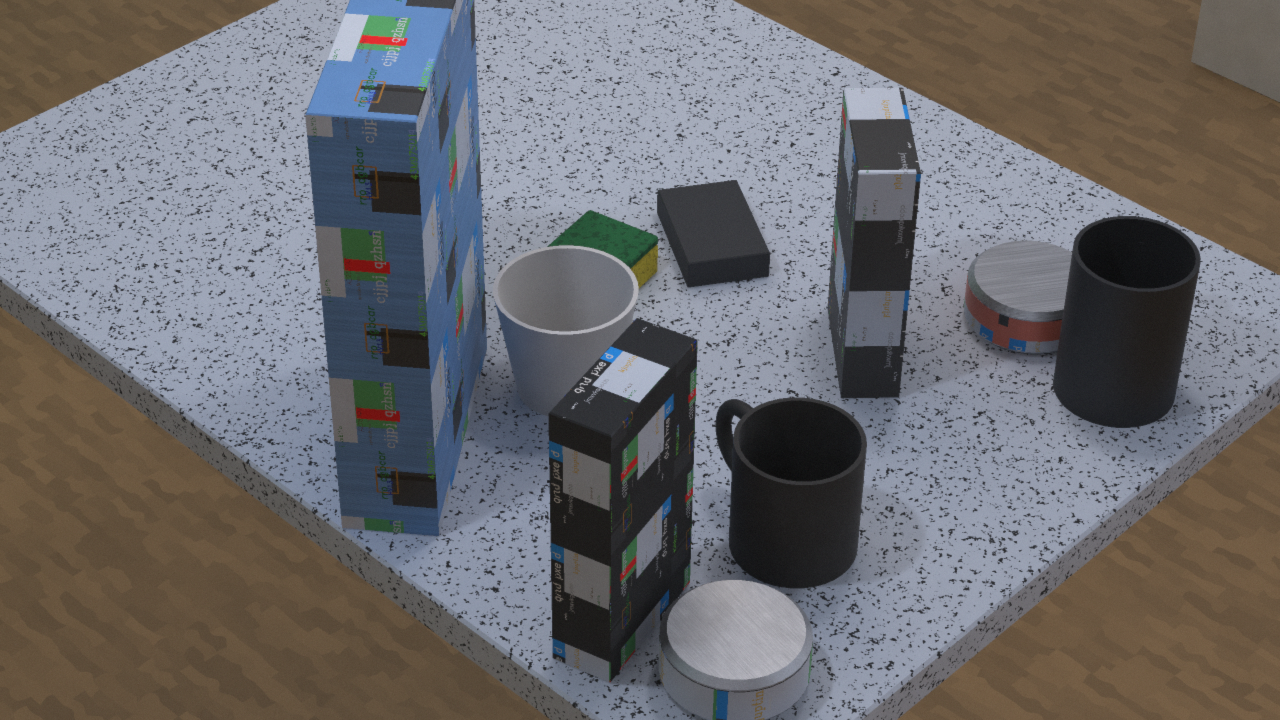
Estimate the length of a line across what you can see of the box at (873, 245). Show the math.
Real size ≈ 19.5 cm
Edge pixels: (862, 397), (885, 88)
Size in pixels = √((885 - 862)² + (397 - 88)²) = 310 px
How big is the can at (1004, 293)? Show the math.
Real size ≈ 6.4 cm
Edge pixels: (966, 288), (1064, 302)
Size in pixels = √((1064 - 966)² + (302 - 288)²) = 99 px
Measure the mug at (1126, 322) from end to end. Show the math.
Real size ≈ 13.2 cm
Edge pixels: (1111, 426), (1142, 217)
Size in pixels = √((1142 - 1111)² + (426 - 217)²) = 211 px
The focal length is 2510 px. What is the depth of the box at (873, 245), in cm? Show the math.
Depth = focal length · real size / size in pixels = 2510 · 19.5 / 310 = 157.9 cm
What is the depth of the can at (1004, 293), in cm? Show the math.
Depth = focal length · real size / size in pixels = 2510 · 6.4 / 99 = 162.3 cm
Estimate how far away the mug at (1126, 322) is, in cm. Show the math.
Depth = focal length · real size / size in pixels = 2510 · 13.2 / 211 = 157.0 cm
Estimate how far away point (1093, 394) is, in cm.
156.5
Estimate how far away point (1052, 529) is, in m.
1.502
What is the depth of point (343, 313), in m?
1.391
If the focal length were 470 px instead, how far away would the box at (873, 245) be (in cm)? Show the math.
Depth = focal length · real size / size in pixels = 470 · 19.5 / 310 = 29.6 cm
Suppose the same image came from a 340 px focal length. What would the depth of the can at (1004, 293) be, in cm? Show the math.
Depth = focal length · real size / size in pixels = 340 · 6.4 / 99 = 22.0 cm
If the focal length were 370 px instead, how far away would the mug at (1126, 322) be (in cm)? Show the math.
Depth = focal length · real size / size in pixels = 370 · 13.2 / 211 = 23.1 cm
